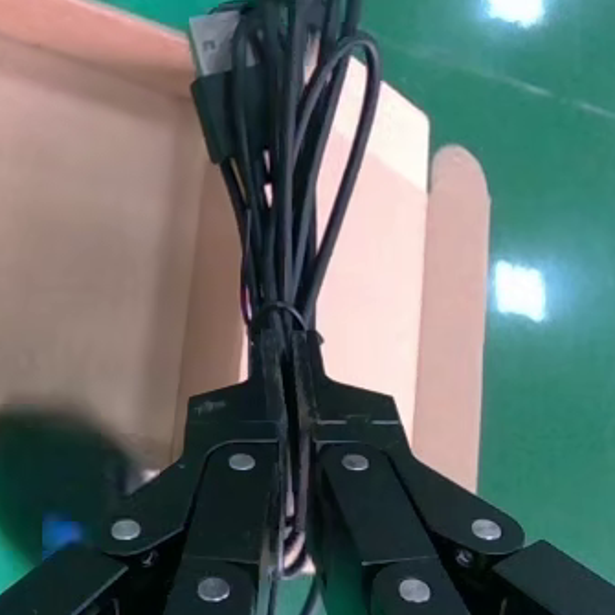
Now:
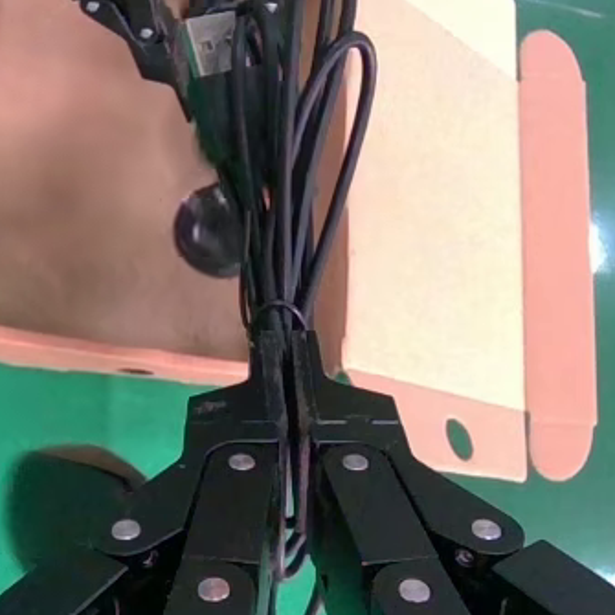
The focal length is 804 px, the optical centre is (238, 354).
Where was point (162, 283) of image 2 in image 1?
[61, 381]
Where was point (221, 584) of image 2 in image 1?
on the gripper
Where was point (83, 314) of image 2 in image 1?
out of view
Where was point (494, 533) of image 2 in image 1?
on the gripper
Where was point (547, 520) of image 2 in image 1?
hidden
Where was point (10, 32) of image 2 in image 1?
out of view
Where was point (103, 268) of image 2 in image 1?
[9, 358]
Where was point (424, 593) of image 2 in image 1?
on the gripper
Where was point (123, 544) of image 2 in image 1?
on the gripper
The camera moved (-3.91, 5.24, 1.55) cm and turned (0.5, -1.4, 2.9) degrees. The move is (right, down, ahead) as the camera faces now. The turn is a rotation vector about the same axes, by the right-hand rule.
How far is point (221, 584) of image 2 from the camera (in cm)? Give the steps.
Match in image 1: it moves with the camera, so can't triangulate
Estimated depth ≈ 9.4 cm
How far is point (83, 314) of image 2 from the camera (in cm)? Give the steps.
Match in image 1: out of view, so can't triangulate
Estimated depth ≈ 38.0 cm
